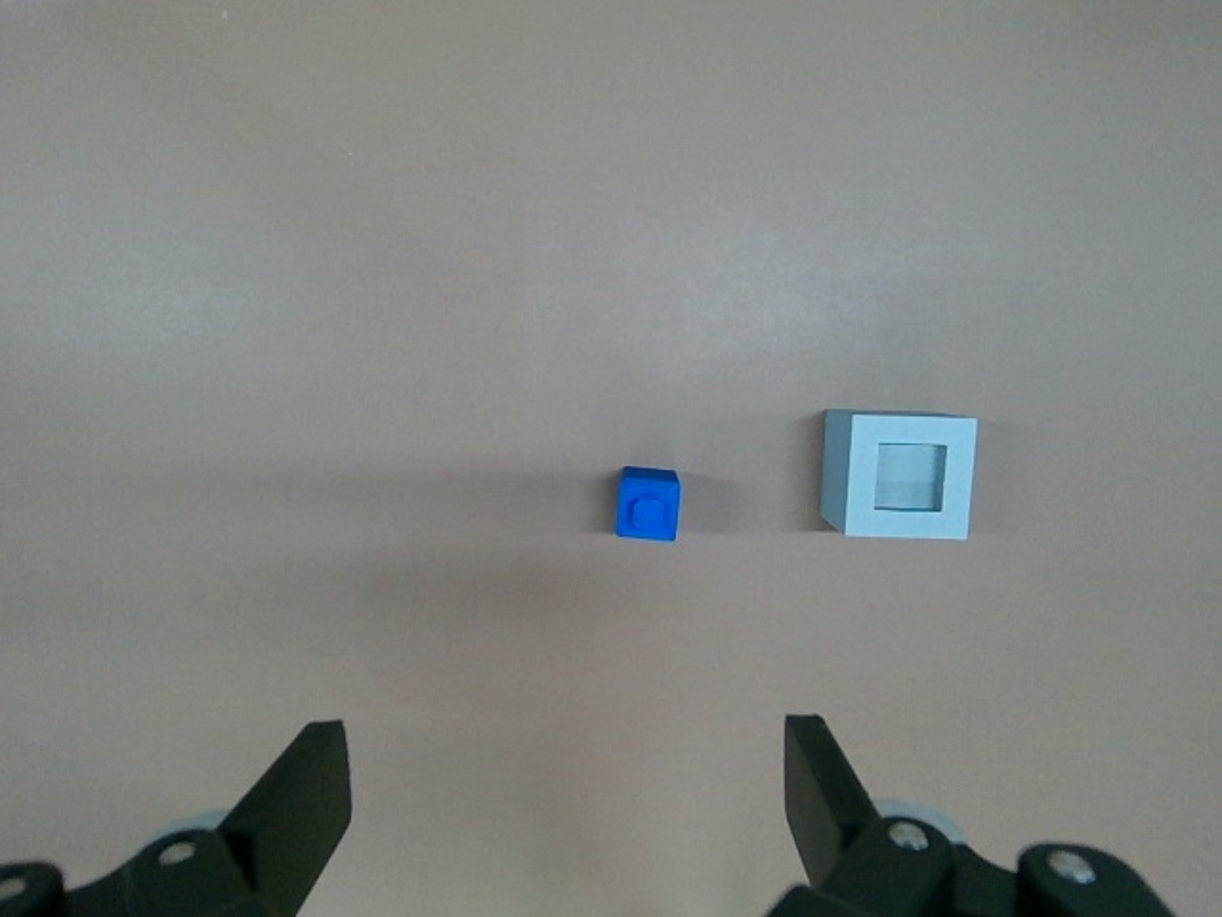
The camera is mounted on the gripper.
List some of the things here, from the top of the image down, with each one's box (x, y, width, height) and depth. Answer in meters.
- light blue square block: [821, 411, 157, 128]; 0.547 m
- blue cube: [615, 466, 67, 75]; 0.545 m

